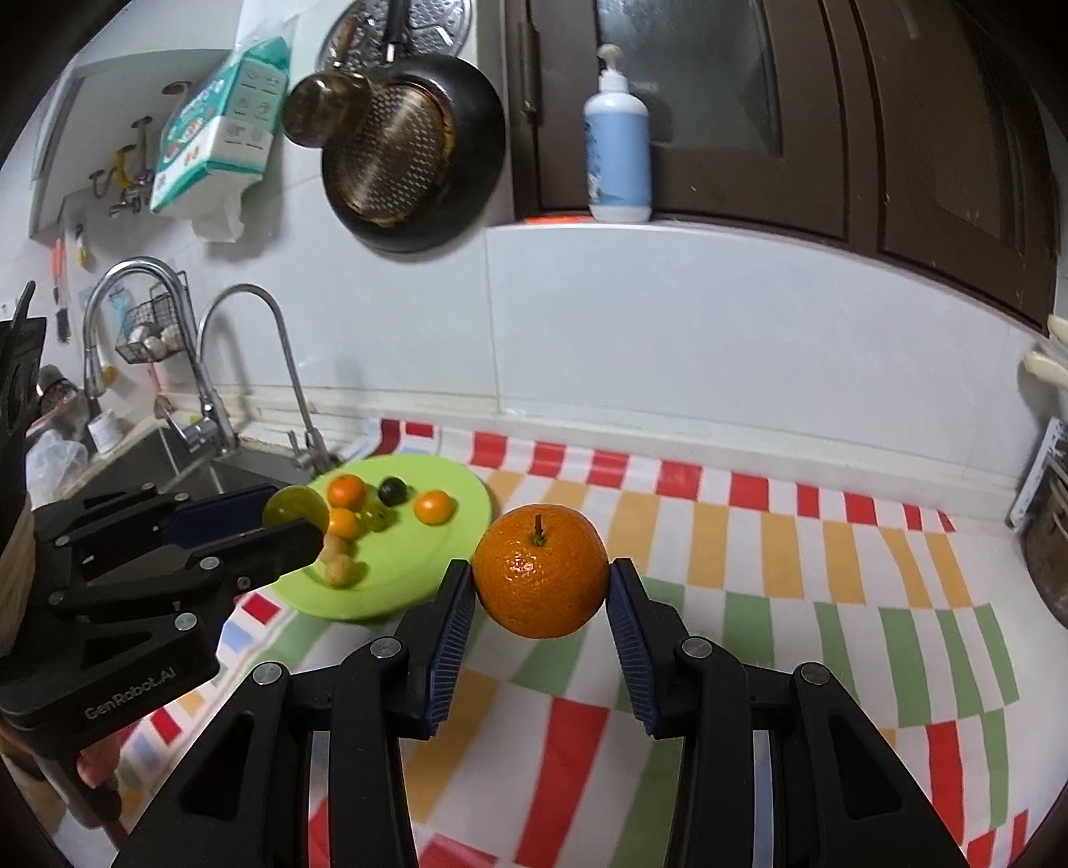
* **more distant: the sink or the checked cloth:** sink
* **measured depth of the dimpled orange (cm):** 10.4
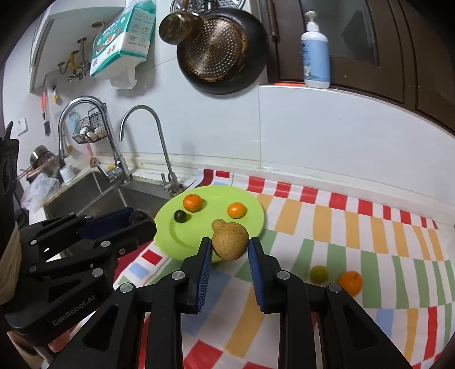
* **more distant: the brown pear or the orange:** orange
* **measured depth of the green plate (cm):** 36.3
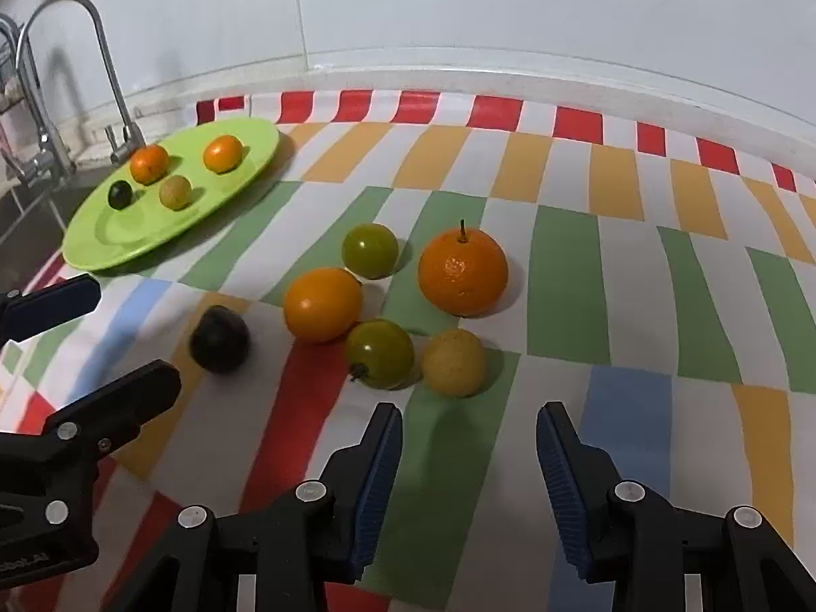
* **more distant: the yellow fruit at (455, 362) or the larger stalked orange:** larger stalked orange
* **measured depth of the stemmed green fruit at (380, 353) (cm):** 15.3
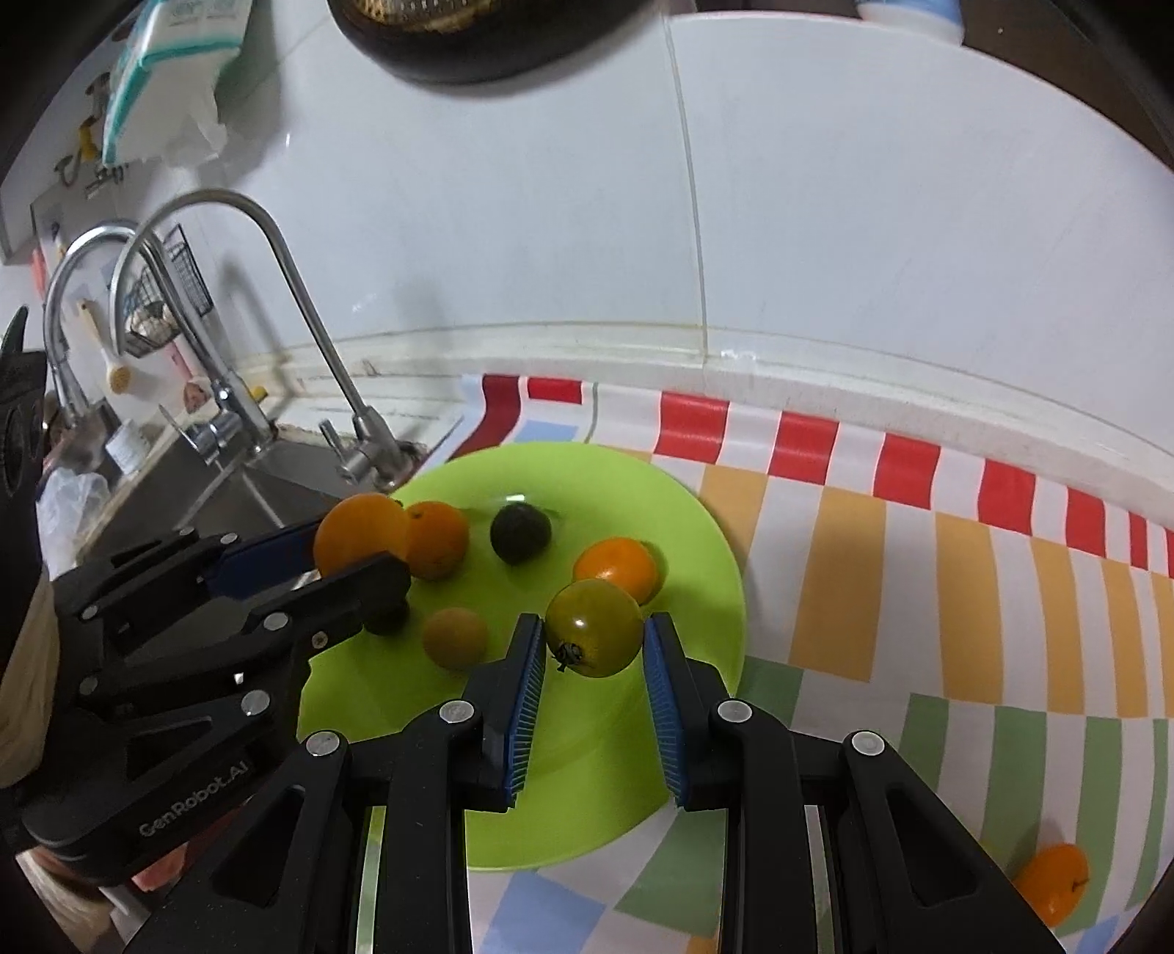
* **more distant: the striped cloth or the greenish tomato:** striped cloth
* **measured depth of the small orange (cm):** 21.1
